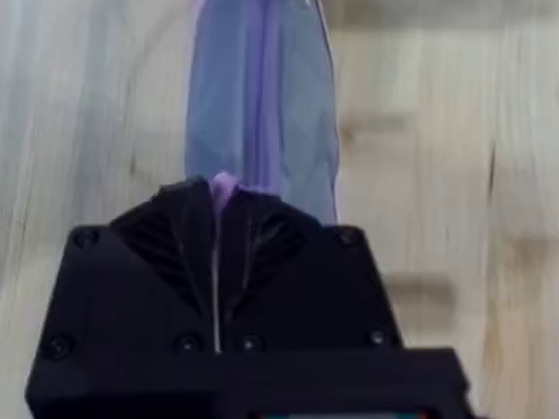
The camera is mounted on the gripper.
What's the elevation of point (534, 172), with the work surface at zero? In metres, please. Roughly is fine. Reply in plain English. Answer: It's 0.00 metres up.
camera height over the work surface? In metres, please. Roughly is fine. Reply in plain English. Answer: It's 0.31 metres up.
